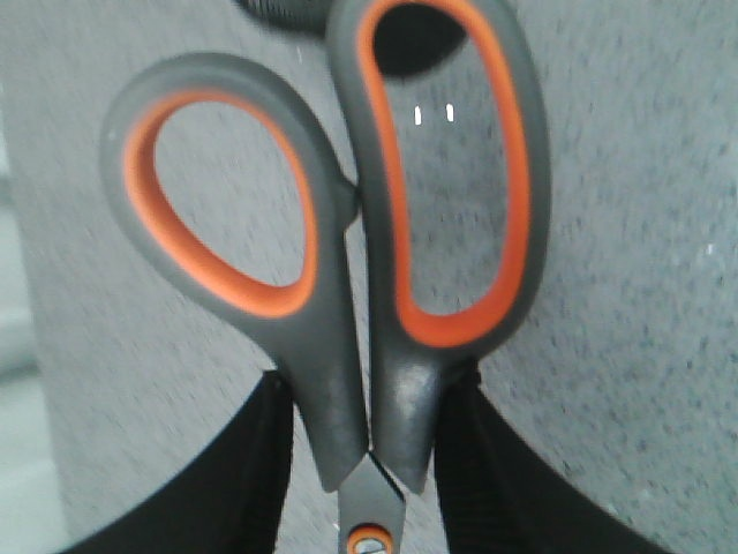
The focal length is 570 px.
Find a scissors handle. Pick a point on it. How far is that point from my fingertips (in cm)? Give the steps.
Where the fingertips would meet: at (367, 415), depth ≈ 11.6 cm
Scissors handle: at (301, 322), depth ≈ 11.0 cm
Ahead = object depth - fingertip depth = 11.0 - 11.6 = -0.6 cm
Right of the fingertips ≈ -1.3 cm
Down from the fingertips ≈ -2.0 cm
Total distance = √(ahead² + right² + down²) = √((-0.6)² + (-1.3)² + (-2.0)²) = 2.5 cm
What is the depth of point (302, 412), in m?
0.119
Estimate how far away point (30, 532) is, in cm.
45.1
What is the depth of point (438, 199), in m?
0.299
